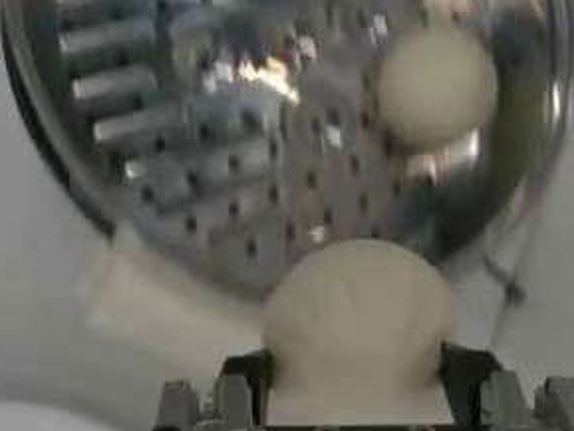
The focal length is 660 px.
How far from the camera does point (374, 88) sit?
393 millimetres

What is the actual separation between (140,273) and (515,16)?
0.277 metres

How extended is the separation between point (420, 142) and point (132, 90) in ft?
0.550

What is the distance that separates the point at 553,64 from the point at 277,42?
0.532 ft

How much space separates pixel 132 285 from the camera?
289 mm

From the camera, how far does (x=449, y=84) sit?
37.1cm

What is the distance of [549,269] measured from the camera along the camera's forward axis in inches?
24.12

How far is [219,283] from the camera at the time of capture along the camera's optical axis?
299mm

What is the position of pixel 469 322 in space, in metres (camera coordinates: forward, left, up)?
(0.578, -0.165, -0.096)

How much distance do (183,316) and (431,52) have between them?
211mm

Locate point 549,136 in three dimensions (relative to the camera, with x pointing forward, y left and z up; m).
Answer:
(0.361, -0.149, 0.045)

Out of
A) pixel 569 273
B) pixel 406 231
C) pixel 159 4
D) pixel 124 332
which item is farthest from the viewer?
pixel 569 273

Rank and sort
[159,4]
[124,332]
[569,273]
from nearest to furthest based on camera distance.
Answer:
[124,332]
[159,4]
[569,273]

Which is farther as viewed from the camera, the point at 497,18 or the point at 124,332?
the point at 497,18

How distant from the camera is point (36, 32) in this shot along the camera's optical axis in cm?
31.8

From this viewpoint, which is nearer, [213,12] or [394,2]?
[213,12]

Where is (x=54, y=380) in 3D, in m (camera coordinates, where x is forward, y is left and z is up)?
(0.462, 0.160, -0.114)

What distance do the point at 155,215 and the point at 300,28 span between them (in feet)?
0.445

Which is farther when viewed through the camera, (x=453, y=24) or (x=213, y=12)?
(x=453, y=24)

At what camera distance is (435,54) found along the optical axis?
38.0cm

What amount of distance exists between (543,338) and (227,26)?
1.412 ft

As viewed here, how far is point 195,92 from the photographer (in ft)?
1.161

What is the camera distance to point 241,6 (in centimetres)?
36.5
